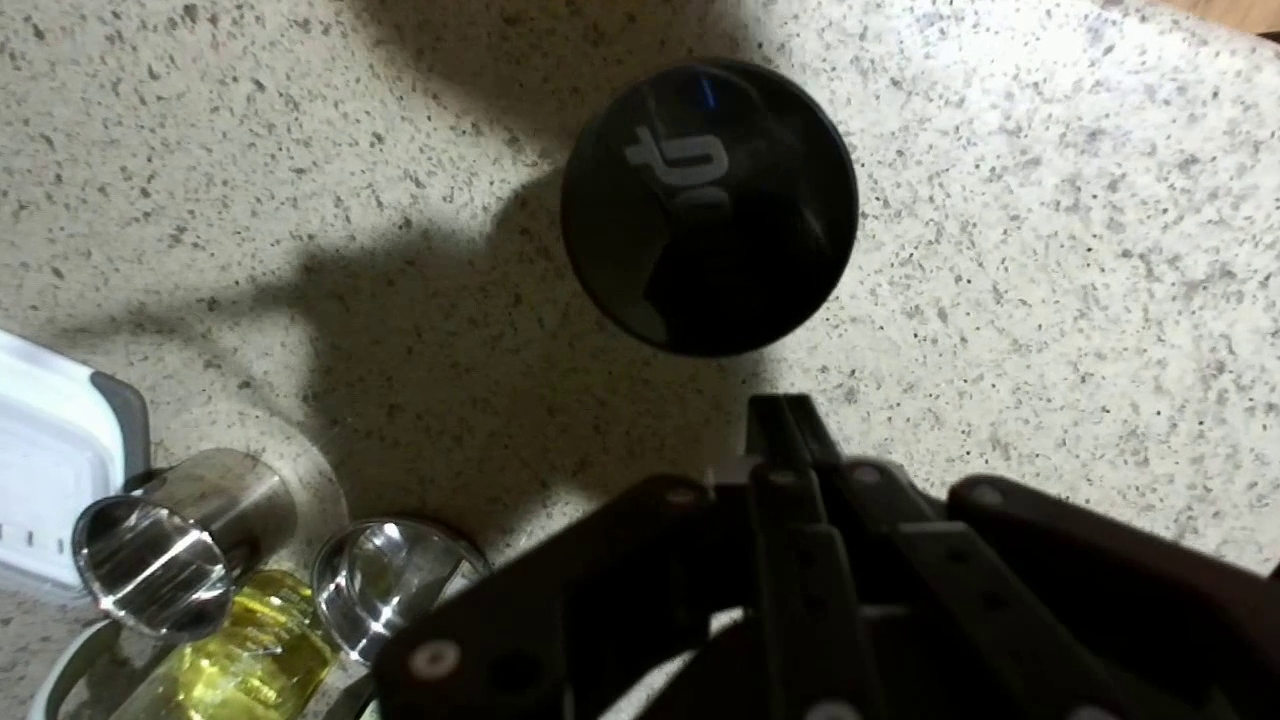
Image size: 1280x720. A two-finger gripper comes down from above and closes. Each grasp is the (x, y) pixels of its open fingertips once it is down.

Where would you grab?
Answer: [[569, 138], [852, 266]]

